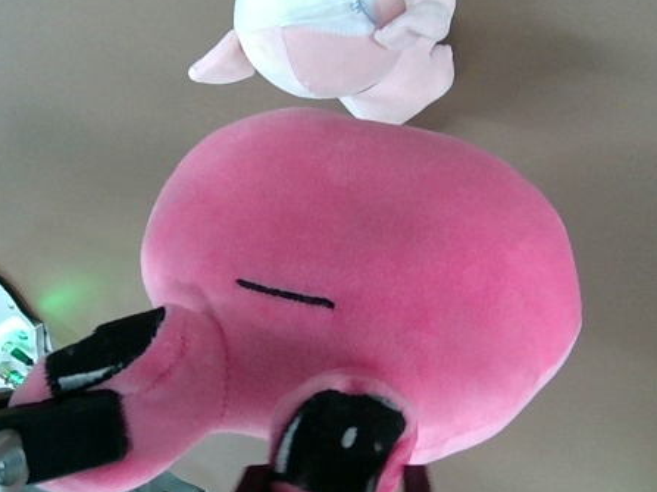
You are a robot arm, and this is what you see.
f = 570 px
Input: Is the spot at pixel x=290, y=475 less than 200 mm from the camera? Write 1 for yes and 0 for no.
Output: 1
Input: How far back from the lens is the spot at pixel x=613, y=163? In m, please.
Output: I'd say 0.425 m.
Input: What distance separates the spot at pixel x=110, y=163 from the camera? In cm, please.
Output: 70.3 cm, roughly.
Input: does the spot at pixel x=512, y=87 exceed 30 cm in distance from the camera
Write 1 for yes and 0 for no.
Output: 1
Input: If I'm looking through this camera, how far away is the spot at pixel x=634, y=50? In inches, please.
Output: I'd estimate 15.4 in.
